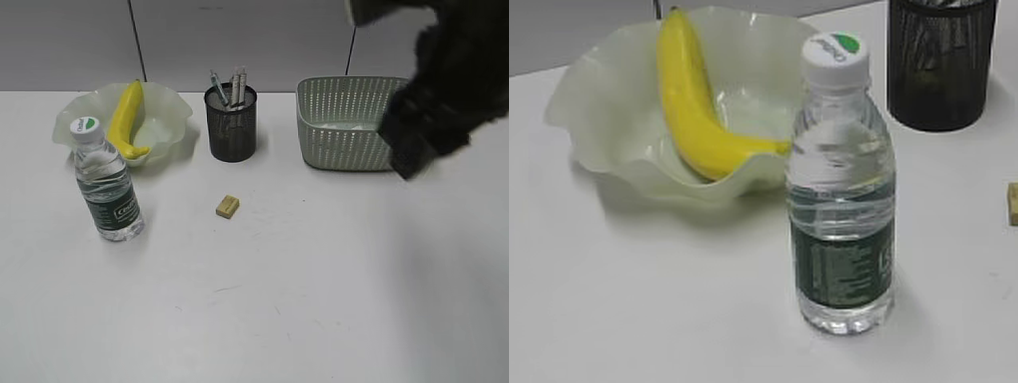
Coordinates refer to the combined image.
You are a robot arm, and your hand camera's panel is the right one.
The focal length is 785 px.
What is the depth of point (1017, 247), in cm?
50.9
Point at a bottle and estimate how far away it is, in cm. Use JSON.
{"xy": [842, 199], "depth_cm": 38.1}
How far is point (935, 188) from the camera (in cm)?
55.2
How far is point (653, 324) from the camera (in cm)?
46.5
